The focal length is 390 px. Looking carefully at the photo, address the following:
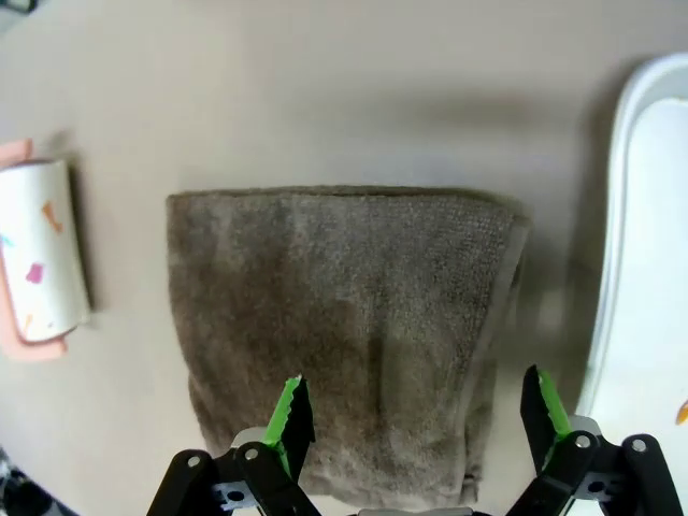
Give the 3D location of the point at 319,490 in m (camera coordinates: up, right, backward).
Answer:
(-0.118, -0.010, -0.188)

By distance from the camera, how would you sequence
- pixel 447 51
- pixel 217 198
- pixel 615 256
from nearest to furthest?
pixel 615 256
pixel 447 51
pixel 217 198

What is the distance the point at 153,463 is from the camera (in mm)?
256

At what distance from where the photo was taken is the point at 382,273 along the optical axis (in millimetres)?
148

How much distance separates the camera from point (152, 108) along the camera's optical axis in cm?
17.6

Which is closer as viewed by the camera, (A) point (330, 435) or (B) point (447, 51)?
(B) point (447, 51)

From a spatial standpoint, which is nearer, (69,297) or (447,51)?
(447,51)

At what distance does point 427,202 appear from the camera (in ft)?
0.444

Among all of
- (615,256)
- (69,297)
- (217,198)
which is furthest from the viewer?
(69,297)

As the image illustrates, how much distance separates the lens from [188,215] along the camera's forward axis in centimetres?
17.0

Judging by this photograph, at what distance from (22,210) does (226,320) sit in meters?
0.146

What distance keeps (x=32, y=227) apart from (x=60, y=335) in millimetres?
68

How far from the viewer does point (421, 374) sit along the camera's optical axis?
151 mm

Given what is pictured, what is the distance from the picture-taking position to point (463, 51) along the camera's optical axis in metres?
0.130

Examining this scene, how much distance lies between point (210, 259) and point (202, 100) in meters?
0.076

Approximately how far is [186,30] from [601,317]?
0.221 m

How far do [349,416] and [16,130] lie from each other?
31.5 cm

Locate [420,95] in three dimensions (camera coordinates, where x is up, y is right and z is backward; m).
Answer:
(0.068, 0.032, -0.140)

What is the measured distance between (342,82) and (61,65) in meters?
0.200

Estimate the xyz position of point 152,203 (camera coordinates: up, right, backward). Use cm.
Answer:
(3.5, -9.8, -19.0)

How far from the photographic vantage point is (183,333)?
0.613ft

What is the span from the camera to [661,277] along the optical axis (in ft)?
0.413

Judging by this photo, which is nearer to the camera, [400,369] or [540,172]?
[540,172]
